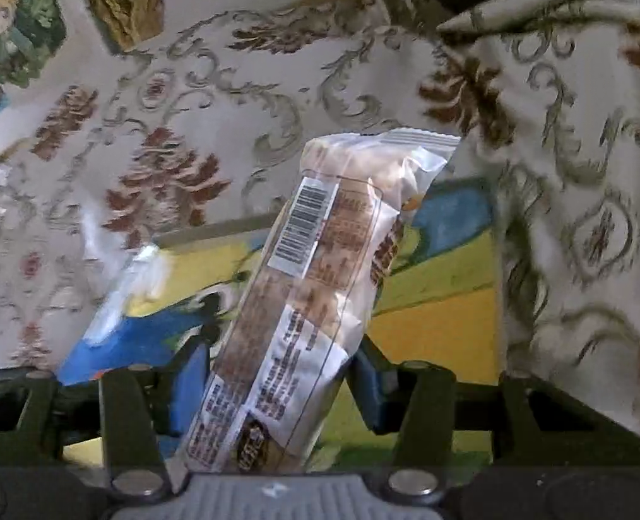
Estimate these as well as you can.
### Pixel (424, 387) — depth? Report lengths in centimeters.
~8.7 cm

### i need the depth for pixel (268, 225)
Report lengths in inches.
~16.9 in

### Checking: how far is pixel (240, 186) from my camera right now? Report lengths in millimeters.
~497 mm

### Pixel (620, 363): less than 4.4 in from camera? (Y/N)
N

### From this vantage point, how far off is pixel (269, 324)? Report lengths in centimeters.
~12.4 cm

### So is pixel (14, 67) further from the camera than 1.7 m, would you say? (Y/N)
N

